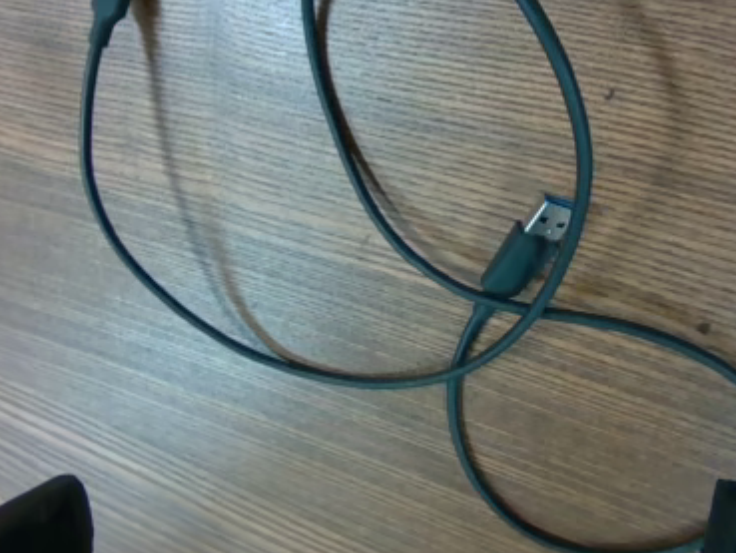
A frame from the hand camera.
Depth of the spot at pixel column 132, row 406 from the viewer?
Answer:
0.306 meters
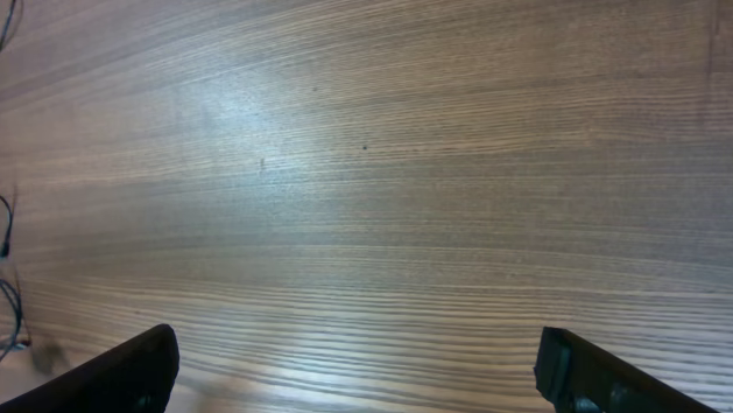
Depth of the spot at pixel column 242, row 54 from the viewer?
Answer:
0.384 meters
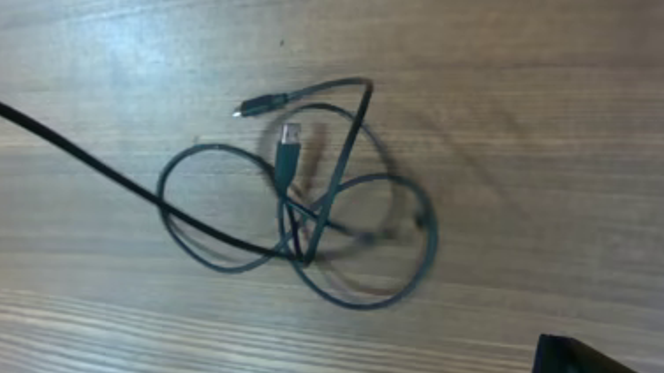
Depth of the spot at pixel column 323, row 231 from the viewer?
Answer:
0.390 meters
